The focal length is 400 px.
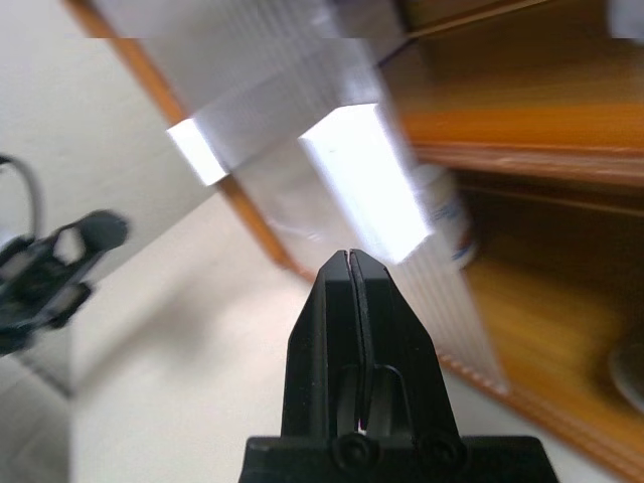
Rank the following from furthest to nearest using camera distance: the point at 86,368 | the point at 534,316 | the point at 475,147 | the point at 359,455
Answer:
the point at 86,368 > the point at 534,316 > the point at 475,147 > the point at 359,455

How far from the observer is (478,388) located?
0.222 meters

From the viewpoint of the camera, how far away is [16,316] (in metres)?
0.265

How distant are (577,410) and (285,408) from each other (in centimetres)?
19.3

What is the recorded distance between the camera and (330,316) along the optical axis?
0.259 ft

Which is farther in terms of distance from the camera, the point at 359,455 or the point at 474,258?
the point at 474,258

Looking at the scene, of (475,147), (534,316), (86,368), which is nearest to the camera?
(475,147)

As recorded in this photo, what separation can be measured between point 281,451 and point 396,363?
0.95 inches

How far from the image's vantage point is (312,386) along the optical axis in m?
0.068

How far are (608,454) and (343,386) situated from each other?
17.8cm

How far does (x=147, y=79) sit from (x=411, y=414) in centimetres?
32.2

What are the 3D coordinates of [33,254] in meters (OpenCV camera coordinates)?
(-0.201, 0.010, 0.279)

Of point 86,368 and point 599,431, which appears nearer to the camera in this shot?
point 599,431

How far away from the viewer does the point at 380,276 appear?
8.8cm

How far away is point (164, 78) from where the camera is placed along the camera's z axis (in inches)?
11.76

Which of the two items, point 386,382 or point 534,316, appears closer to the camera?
point 386,382

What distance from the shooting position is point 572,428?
0.189 m

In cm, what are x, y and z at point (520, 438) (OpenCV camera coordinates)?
(3.2, 3.1, 6.2)

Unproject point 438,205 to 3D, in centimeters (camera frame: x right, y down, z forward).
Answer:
(8.8, -2.4, 28.6)

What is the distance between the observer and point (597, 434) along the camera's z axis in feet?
0.597

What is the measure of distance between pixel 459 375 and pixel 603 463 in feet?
0.248

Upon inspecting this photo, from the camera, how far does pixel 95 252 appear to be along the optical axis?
0.295 meters

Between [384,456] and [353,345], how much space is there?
0.066 feet
